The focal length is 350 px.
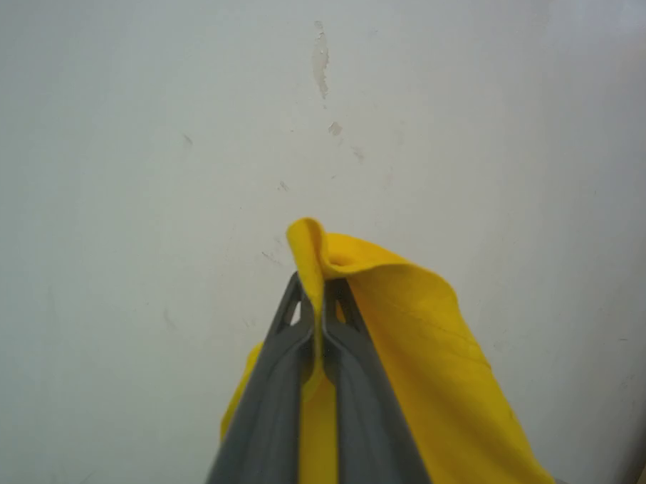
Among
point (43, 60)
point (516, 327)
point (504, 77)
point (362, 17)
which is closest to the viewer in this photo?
point (43, 60)

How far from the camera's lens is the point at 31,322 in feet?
1.277

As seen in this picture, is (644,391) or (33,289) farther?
(644,391)

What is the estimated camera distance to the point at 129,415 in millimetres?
442

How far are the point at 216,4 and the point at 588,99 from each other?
0.567 meters

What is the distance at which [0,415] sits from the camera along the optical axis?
0.401m

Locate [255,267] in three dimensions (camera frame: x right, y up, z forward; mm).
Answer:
(-85, -32, 445)

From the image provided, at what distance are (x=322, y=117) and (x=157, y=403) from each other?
0.414 m

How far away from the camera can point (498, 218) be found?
530 mm

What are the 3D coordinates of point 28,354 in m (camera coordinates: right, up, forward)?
(-0.333, -0.127, 0.395)

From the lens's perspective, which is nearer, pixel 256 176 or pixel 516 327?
pixel 256 176

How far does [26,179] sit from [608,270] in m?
0.876

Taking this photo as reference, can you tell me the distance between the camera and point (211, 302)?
1.440 feet

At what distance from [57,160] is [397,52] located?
0.415 meters

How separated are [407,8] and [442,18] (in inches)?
2.09

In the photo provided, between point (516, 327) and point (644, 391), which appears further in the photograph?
point (644, 391)

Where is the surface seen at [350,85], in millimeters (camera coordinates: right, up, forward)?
(33, 196, 432)

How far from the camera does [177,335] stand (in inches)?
17.18

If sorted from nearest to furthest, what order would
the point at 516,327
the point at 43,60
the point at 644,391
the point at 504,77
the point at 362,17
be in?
1. the point at 43,60
2. the point at 362,17
3. the point at 504,77
4. the point at 516,327
5. the point at 644,391

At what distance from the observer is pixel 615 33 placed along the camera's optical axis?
20.75 inches

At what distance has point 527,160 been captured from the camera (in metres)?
0.525

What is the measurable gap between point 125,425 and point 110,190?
0.292m

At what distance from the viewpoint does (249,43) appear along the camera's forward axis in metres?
0.393
